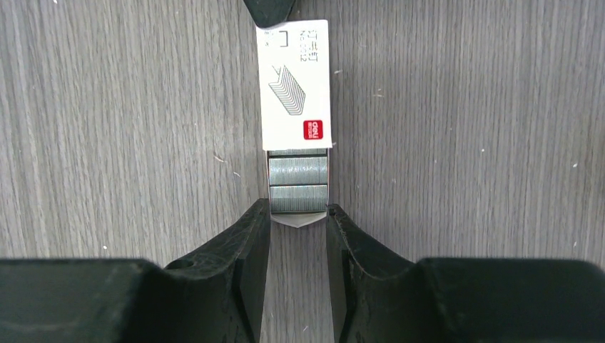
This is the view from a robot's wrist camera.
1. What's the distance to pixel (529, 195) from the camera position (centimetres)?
Looking through the camera, pixel (529, 195) is about 16.4 cm away.
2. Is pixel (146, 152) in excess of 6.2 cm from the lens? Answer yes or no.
yes
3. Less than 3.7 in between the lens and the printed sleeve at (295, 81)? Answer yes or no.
no
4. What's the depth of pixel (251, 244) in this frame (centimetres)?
The distance from the camera to pixel (251, 244) is 9.0 cm.
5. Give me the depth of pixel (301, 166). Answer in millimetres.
Pixel (301, 166) has a depth from the camera of 142 mm.
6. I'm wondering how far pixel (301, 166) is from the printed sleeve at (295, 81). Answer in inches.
The direct distance between the printed sleeve at (295, 81) and pixel (301, 166) works out to 1.5 in.
